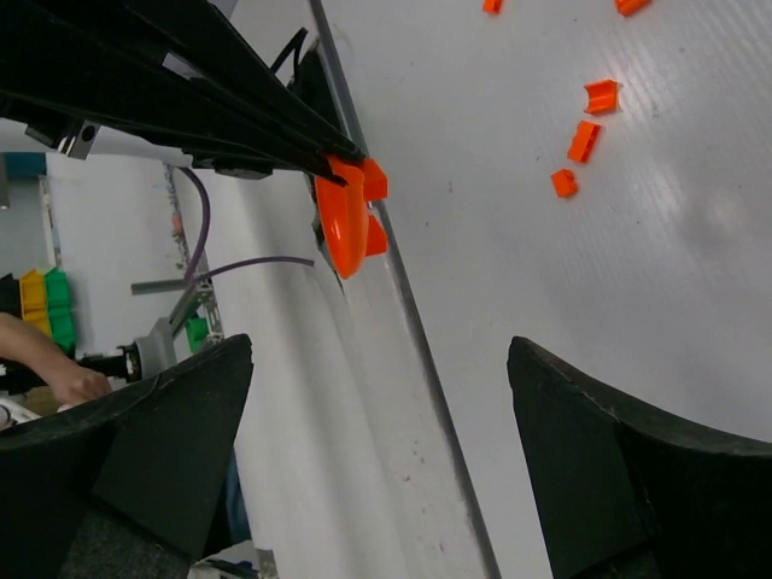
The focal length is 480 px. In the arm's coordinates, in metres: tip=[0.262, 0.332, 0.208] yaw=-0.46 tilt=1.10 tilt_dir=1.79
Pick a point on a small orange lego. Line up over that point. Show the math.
Small orange lego: at (588, 132)
Where the gripper would land: (653, 296)
Offset right in the picture ≈ -0.040 m
Offset up in the picture ≈ 0.096 m
Picture right, in the arm's axes = (cos(yaw), sin(yaw)) = (cos(-0.46), sin(-0.46)) = (0.896, -0.444)
Picture up, in the arm's axes = (-sin(yaw), cos(yaw)) = (0.444, 0.896)
Move = offset right × picture right + offset up × picture up = -0.040 × (0.896, -0.444) + 0.096 × (0.444, 0.896) = (0.007, 0.104) m
Goal = tip + move = (0.262, 0.332) + (0.007, 0.104) = (0.269, 0.436) m
Length of the move = √(0.007² + 0.104²) = 0.104 m
Lined up before the move (within 0.02 m)? 0.104 ≥ 0.02, so no
